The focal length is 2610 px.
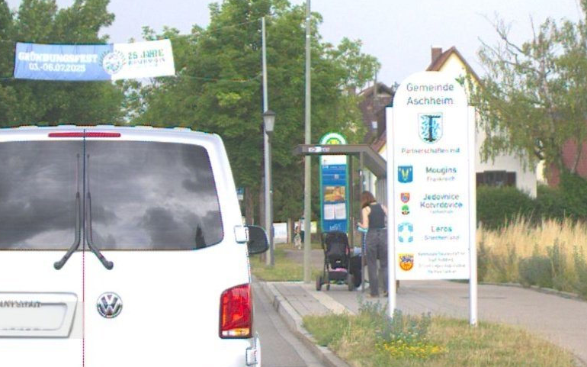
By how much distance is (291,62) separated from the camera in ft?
251

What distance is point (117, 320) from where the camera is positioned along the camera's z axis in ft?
43.6

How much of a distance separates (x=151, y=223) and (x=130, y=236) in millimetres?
168

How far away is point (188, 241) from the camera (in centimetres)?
1340

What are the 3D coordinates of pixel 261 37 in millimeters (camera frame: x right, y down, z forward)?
(-956, -4229, 76433)

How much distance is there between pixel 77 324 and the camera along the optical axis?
13.3m

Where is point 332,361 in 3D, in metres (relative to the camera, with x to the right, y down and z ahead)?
(0.39, 1.78, 26.35)

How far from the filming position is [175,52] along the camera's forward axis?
72.5m

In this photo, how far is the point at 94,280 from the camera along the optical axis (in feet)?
43.7

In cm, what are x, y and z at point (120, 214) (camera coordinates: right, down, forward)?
(-89, 16, 1337)

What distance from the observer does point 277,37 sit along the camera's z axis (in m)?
76.9

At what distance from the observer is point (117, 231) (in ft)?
43.9

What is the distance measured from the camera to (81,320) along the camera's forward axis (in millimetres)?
13195
